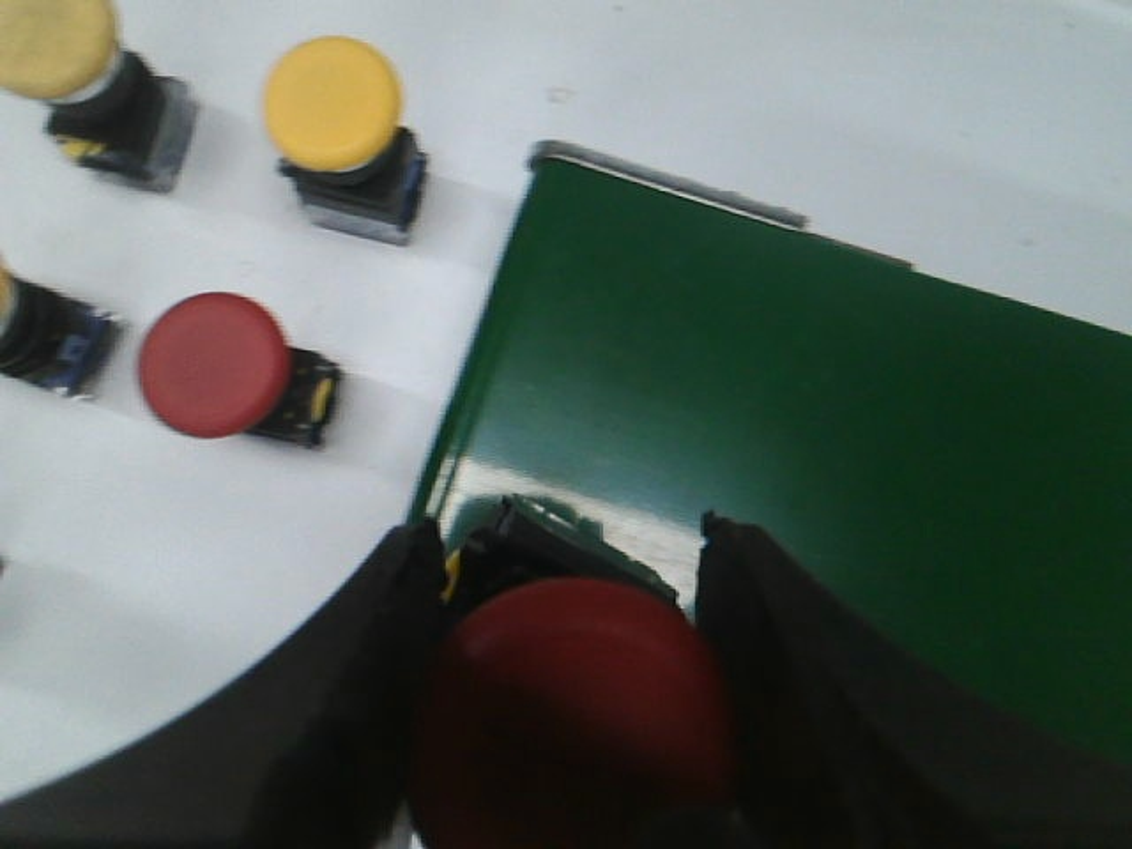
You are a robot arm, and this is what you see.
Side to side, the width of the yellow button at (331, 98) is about 3.7 centimeters.
